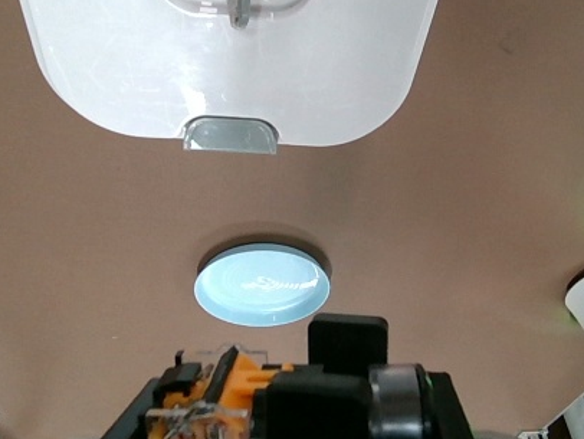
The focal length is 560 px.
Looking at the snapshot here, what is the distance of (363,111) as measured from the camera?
1.220ft

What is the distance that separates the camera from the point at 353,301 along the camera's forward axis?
2.758 ft

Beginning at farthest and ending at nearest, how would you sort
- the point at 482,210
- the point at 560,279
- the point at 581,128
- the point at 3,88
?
1. the point at 560,279
2. the point at 482,210
3. the point at 581,128
4. the point at 3,88

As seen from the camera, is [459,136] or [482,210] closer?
[459,136]

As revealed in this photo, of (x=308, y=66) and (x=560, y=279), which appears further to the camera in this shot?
(x=560, y=279)

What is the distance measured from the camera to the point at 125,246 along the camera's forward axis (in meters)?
0.721

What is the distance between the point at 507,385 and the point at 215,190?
77.7 cm

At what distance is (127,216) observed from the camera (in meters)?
0.678

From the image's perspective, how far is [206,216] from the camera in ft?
2.239

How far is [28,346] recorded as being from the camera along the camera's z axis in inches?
35.39

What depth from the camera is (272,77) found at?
1.153ft

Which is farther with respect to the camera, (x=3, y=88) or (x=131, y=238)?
(x=131, y=238)

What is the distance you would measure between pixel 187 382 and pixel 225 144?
0.263m

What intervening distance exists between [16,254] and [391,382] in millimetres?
697

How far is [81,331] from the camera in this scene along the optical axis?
2.862ft

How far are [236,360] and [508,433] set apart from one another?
1.370 meters

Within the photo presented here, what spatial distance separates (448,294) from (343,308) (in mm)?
161

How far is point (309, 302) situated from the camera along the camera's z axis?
813 millimetres

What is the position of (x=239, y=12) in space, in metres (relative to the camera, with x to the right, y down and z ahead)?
(-0.028, -0.111, 0.296)

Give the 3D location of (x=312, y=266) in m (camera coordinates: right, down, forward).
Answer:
(0.029, 0.063, 0.749)

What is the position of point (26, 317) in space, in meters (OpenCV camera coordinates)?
(-0.381, 0.140, 0.838)

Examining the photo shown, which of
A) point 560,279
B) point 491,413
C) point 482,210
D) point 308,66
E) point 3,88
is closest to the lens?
point 308,66

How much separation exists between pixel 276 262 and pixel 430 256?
8.35 inches
